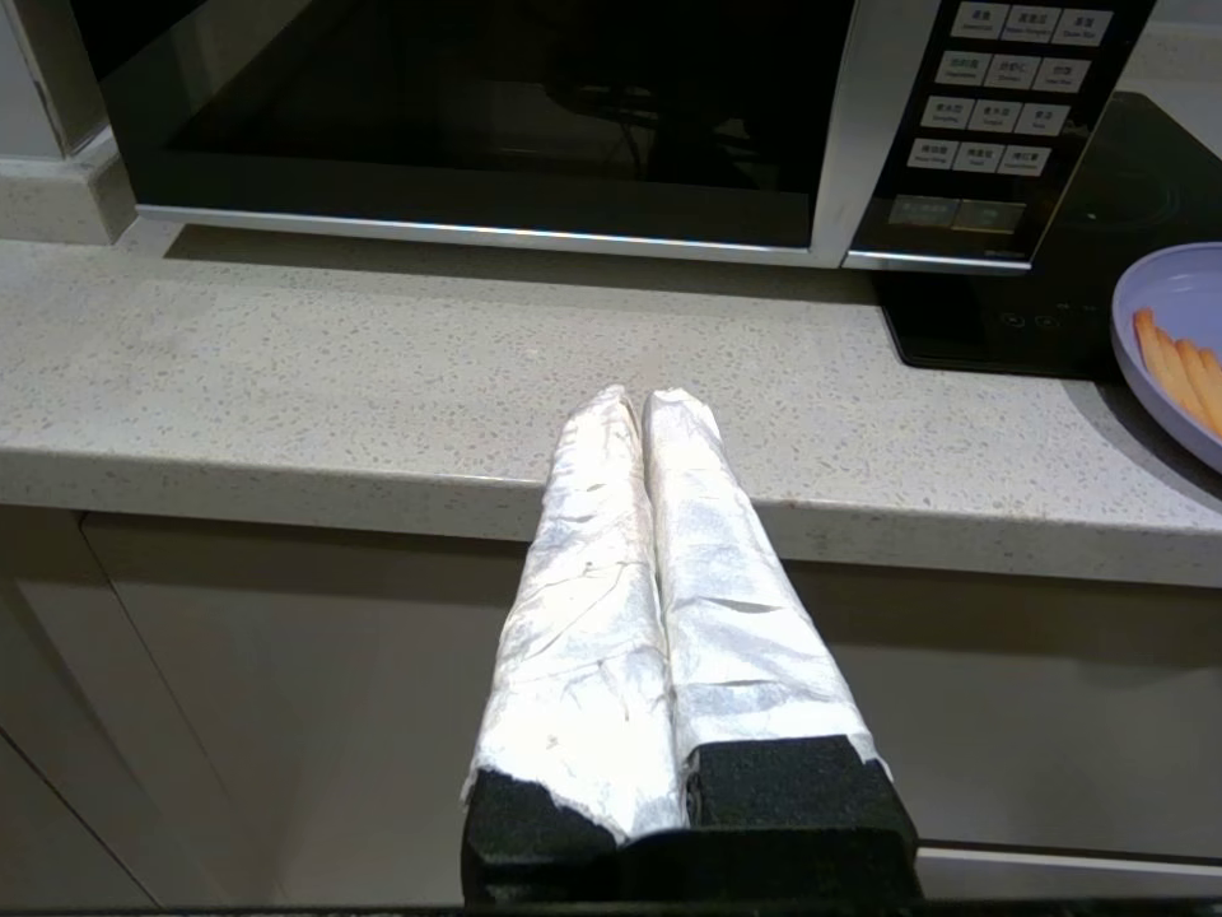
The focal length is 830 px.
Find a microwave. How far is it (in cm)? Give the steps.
Pixel: (768, 131)
Edge pixels: (115, 136), (1091, 136)
Size in the image = 1091 - 115 = 976 px
True size ≈ 48.5 cm
Depth = focal length × true size / size in the image = 830 × 48.5 / 976 = 41.2 cm
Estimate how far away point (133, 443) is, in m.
0.377
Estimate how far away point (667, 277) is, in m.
0.487
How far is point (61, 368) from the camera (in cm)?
41.3
